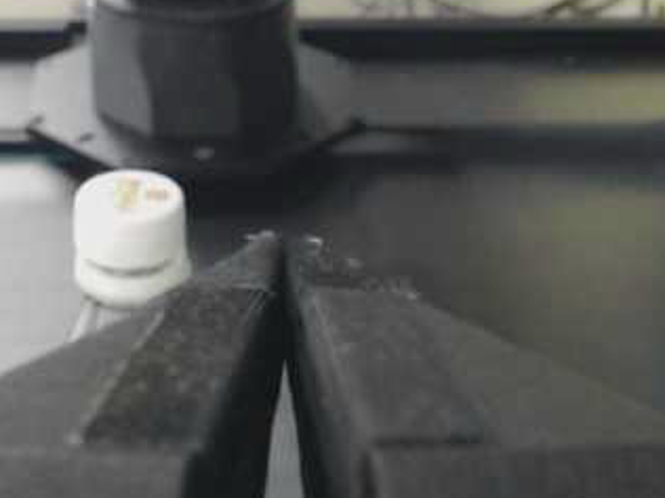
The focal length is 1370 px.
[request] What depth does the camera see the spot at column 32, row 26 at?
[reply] 99cm
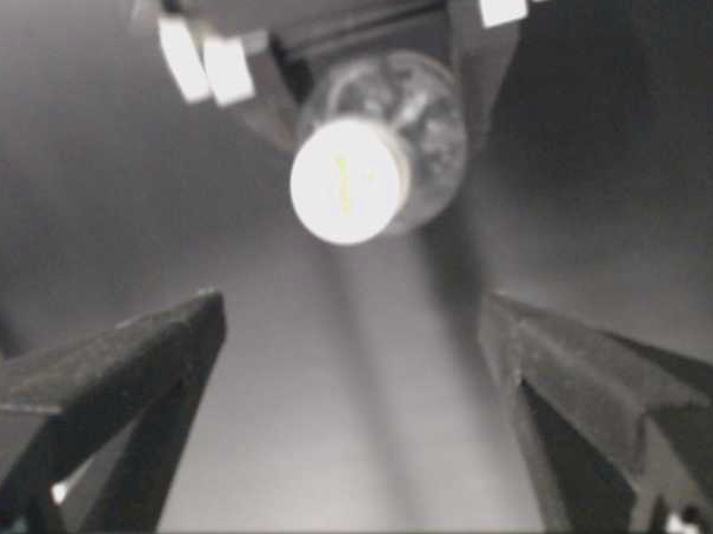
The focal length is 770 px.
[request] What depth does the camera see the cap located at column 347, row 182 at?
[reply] 21cm
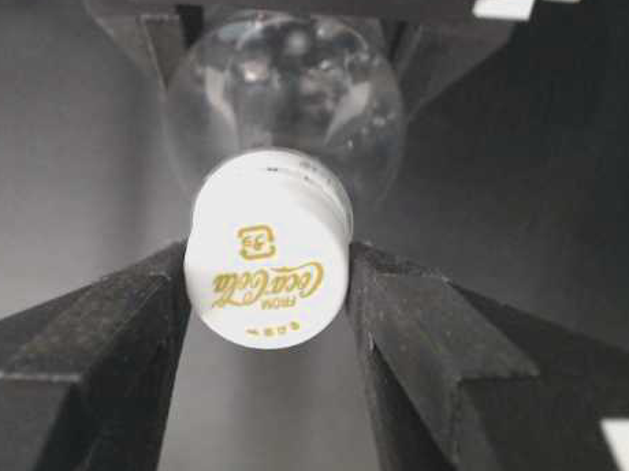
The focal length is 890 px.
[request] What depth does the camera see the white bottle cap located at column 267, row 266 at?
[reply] 17cm
